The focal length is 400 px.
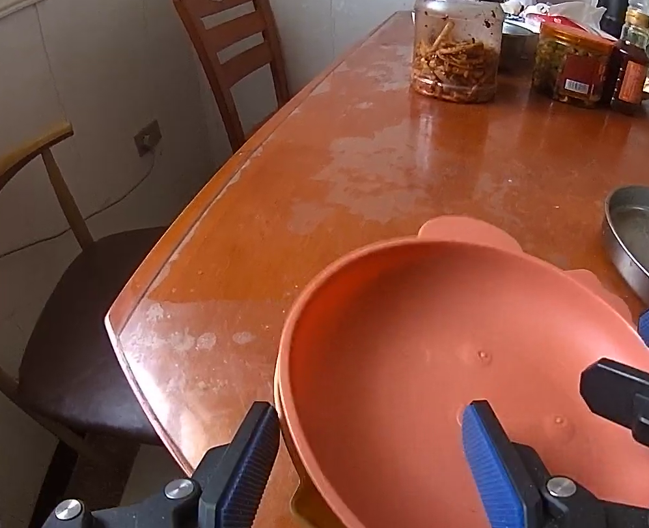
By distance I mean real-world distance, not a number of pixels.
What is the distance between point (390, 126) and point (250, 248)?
0.190 m

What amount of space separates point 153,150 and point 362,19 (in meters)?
0.755

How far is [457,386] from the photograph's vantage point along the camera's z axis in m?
0.137

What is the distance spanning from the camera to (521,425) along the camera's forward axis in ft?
0.404

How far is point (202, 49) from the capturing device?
2.861 ft

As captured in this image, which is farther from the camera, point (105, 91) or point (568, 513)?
point (105, 91)

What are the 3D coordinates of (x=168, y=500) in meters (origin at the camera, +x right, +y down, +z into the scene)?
(-0.035, 0.048, 0.069)

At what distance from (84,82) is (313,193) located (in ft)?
2.957

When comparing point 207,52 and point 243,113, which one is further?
point 243,113

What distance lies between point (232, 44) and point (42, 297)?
2.647 feet

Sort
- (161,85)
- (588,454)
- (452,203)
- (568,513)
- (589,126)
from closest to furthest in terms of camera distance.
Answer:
1. (568,513)
2. (588,454)
3. (452,203)
4. (589,126)
5. (161,85)

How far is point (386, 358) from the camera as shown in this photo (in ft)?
0.470

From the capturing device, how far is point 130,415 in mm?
502

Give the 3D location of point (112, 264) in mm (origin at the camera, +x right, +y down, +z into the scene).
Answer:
(-429, -8, 726)

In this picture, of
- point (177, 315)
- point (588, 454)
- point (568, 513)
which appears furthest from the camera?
point (177, 315)

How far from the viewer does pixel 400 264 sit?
0.530 feet

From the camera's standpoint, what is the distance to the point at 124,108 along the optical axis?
0.967 meters

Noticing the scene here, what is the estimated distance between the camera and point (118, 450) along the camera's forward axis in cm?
85.5

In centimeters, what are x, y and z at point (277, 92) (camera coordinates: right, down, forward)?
(-17.0, -58.0, 126.7)

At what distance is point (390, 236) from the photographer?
229mm

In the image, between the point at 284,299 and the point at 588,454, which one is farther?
the point at 284,299

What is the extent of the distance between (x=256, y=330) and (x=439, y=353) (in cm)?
8.7

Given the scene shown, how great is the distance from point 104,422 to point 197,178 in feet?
3.495
